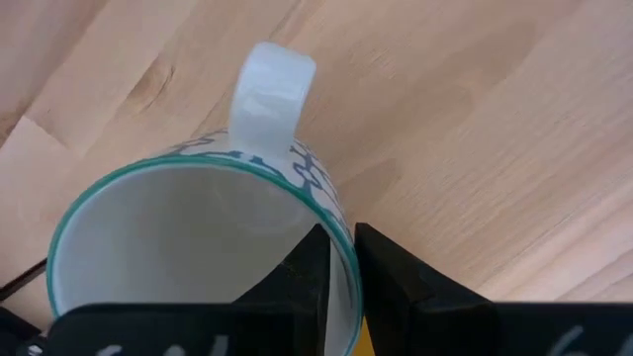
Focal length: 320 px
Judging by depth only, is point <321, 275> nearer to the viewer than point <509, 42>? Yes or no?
Yes.
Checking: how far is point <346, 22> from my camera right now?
Roughly 17.2 cm.
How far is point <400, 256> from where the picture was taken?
Roughly 7.8 cm.
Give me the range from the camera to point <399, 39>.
Roughly 17.4 cm.
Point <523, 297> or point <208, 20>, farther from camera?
Point <523, 297>.
